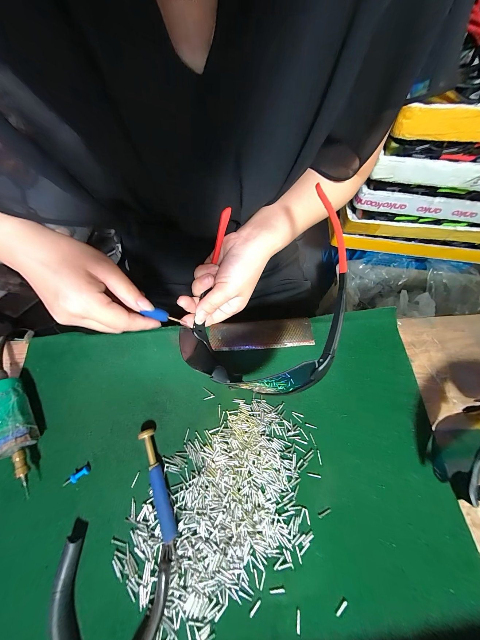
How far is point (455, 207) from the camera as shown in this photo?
0.548 m

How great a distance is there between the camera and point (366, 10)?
0.427 ft

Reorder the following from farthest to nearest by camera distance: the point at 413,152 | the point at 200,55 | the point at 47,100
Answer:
the point at 413,152
the point at 47,100
the point at 200,55

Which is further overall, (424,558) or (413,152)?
(413,152)

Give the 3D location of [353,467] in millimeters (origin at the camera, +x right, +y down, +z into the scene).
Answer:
(109, 141, 202)

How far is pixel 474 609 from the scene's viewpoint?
0.553 feet

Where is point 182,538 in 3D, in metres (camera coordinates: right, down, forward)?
(-0.048, 0.183, 0.177)

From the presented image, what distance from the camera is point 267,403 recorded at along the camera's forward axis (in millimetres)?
221

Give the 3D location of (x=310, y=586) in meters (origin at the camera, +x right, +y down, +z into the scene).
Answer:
(0.057, 0.213, 0.169)

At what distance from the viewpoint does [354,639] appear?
0.161 metres

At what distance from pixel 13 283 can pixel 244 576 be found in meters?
1.392

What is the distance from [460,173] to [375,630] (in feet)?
2.397

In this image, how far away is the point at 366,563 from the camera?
0.578 feet

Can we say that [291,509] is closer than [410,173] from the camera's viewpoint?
Yes

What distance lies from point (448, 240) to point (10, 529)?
1.094m

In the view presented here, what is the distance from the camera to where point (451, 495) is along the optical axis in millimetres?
196

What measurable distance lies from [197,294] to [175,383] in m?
0.100

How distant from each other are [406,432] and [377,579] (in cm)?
12.1

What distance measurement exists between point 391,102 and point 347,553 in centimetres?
38.3

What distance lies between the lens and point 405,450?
20.9 centimetres

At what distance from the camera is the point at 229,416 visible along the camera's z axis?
214mm

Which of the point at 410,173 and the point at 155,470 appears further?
the point at 410,173

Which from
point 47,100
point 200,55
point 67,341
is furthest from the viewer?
point 67,341
